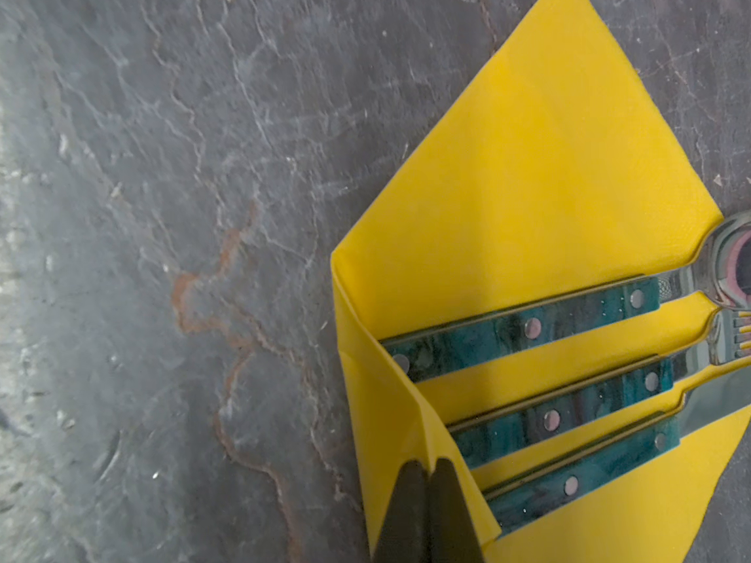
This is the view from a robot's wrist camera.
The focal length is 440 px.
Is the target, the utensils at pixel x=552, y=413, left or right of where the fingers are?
Right.
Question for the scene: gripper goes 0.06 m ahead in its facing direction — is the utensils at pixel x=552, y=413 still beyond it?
No.
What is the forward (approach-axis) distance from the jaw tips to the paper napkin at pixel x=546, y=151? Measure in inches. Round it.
3 in.
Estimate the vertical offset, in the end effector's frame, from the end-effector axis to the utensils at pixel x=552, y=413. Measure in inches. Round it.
1 in down.
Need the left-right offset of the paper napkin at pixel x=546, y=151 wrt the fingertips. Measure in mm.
42 mm right.
